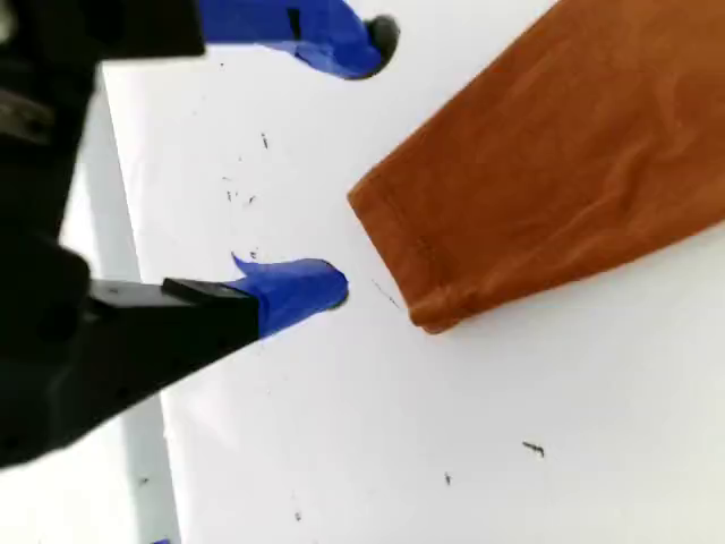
Operator: How far into the scene is pixel 598,283, counting from the camera?
Robot: I'd say 5.3 inches.
